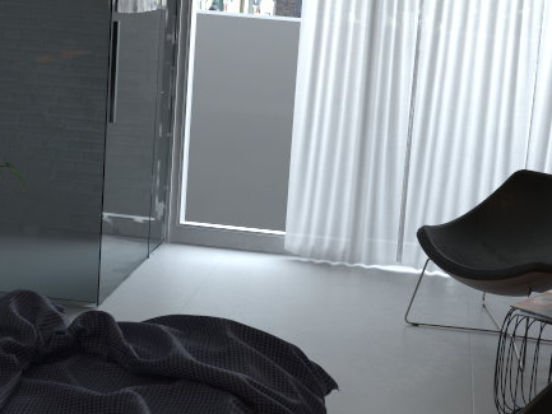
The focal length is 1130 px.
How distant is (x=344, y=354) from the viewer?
4.69 metres

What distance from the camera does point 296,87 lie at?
5845mm

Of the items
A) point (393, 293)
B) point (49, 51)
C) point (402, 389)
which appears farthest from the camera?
point (393, 293)

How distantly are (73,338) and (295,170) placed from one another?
310 cm

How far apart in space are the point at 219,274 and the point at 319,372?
8.26 ft

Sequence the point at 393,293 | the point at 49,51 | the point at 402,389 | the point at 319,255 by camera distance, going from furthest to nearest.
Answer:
the point at 319,255
the point at 393,293
the point at 49,51
the point at 402,389

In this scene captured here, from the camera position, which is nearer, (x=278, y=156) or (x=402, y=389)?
(x=402, y=389)

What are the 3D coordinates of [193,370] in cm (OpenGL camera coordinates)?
(-20, -39, -274)

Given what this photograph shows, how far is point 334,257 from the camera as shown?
19.7ft

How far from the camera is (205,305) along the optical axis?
5201 mm

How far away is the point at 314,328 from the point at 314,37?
1.62 meters

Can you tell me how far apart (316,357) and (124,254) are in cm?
124

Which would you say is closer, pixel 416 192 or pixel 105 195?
pixel 105 195

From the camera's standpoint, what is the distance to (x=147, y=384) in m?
2.83

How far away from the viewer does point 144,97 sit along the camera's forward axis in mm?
5457

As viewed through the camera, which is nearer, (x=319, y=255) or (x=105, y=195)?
(x=105, y=195)

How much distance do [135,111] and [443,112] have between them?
1598 millimetres

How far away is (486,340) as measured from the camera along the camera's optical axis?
16.3ft

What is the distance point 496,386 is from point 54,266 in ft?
6.70

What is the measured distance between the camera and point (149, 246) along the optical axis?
19.3ft

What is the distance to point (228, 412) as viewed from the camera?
2608 mm

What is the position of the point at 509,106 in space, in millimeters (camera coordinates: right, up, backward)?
(1186, 512, -5671)

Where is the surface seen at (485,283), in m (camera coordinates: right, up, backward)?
(0.87, -0.32, -4.67)
